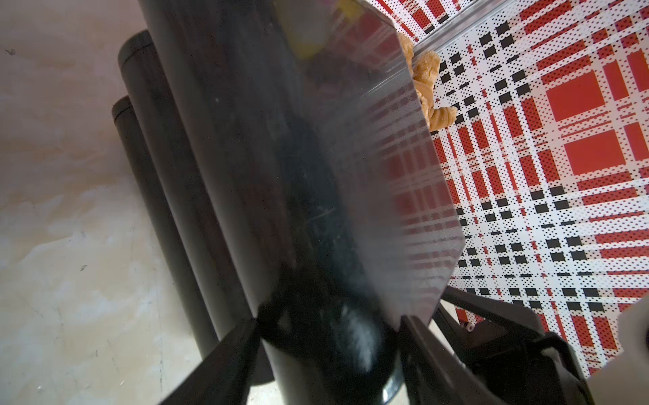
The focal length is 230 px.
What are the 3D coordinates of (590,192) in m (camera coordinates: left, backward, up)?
(-0.558, -0.481, 0.015)

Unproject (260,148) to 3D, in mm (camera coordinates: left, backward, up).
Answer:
(24, -83, 18)

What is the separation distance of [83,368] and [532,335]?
304 millimetres

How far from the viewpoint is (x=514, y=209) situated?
0.568 metres

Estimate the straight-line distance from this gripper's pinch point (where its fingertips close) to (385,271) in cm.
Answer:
3.3

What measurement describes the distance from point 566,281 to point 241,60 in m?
0.772

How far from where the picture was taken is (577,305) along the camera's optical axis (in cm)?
52.1

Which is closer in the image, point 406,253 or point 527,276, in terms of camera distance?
point 406,253

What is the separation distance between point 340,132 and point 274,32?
0.046 metres

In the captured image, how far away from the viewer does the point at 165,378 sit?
0.178 meters

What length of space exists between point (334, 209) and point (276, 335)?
50 mm

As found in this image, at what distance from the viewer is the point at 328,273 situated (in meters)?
0.082

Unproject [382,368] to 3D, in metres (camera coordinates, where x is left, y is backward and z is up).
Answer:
(-0.021, -0.085, -0.059)

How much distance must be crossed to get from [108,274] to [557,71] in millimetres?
787

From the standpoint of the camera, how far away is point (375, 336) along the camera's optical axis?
0.282 ft

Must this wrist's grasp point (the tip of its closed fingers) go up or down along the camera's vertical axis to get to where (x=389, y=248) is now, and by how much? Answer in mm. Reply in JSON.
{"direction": "up", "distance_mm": 29}

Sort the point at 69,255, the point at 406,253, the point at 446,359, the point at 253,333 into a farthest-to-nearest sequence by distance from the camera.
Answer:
1. the point at 69,255
2. the point at 406,253
3. the point at 253,333
4. the point at 446,359

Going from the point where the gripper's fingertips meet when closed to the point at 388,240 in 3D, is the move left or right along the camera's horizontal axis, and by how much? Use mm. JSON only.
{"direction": "right", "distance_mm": 30}

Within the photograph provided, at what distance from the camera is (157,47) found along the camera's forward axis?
0.095 m

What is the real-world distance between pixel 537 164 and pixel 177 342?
725 millimetres

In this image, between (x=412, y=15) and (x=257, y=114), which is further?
(x=412, y=15)

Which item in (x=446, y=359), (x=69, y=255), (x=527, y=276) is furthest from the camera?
(x=527, y=276)

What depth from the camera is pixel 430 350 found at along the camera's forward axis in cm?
7.2

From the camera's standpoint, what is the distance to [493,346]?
0.566 feet

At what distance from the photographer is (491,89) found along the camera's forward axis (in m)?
0.557

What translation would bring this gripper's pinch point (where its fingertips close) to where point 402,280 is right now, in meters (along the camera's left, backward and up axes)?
(-0.035, -0.012, 0.015)

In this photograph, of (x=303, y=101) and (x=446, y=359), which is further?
(x=303, y=101)
